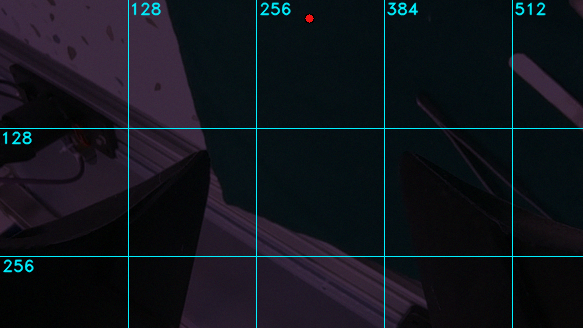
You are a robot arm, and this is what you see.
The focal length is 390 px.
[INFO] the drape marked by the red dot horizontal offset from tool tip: 0.3 centimeters right
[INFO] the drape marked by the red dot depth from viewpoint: 26.1 centimeters
